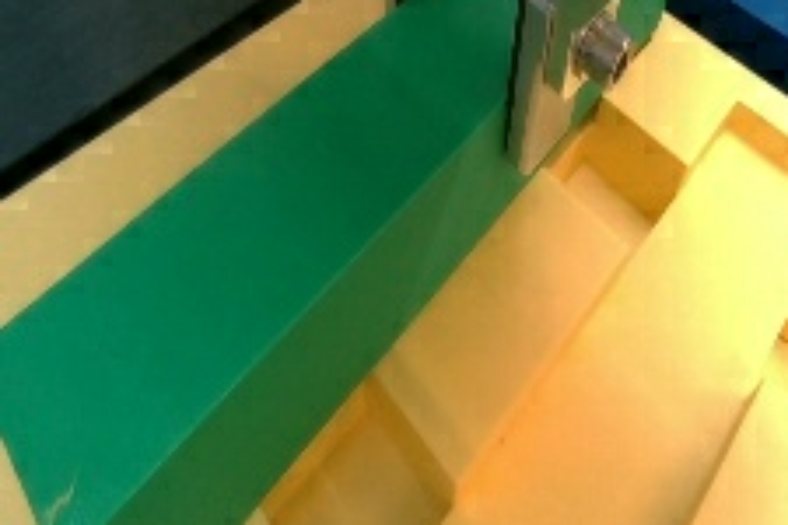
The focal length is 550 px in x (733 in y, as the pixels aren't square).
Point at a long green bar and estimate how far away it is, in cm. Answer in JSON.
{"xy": [152, 400], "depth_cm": 8.8}
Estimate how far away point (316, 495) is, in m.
0.139
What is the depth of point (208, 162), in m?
0.112
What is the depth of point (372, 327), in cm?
12.1
